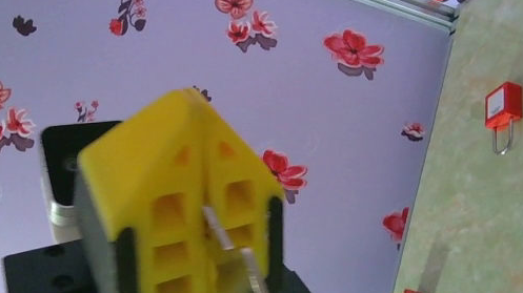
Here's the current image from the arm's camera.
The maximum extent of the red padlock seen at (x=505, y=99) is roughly 82 mm.
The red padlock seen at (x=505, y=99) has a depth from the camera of 469 mm.
